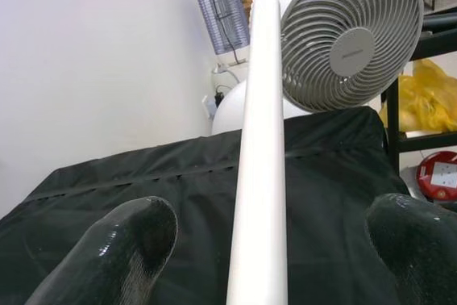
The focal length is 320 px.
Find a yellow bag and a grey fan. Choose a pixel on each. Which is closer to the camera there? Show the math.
Yellow bag: pixel (434, 97), depth ≈ 92.5 cm
Grey fan: pixel (354, 48), depth ≈ 48.9 cm
Depths: 48.9 < 92.5
Closer to the camera: grey fan
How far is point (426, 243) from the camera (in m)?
0.074
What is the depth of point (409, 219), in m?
0.081
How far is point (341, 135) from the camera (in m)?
0.475
